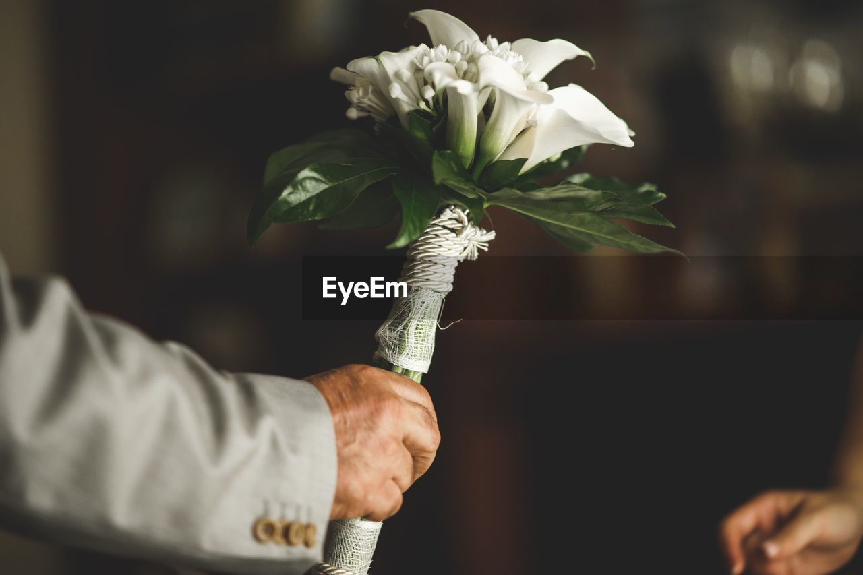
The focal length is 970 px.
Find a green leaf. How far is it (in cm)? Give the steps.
Position in the image: (573, 222)
Opposite edges: (490, 196), (678, 253)
Size in the image = √((678 - 490)² + (253 - 196)²) = 196 px
True size ≈ 12.8 cm
Depth = focal length × true size / size in the image = 970 × 12.8 / 196 = 63.3 cm
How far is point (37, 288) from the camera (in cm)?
53.7
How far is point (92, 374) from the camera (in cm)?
51.7
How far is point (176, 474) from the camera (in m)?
0.530
